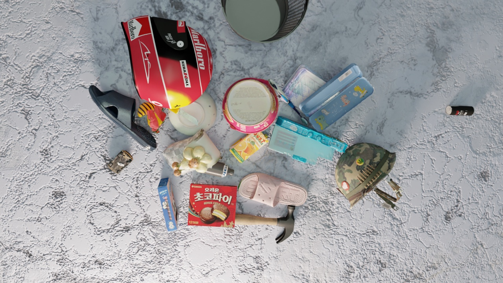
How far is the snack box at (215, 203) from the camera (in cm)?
118.7
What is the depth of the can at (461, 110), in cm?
120.2
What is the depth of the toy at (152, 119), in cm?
110.0
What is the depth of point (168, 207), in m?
1.151
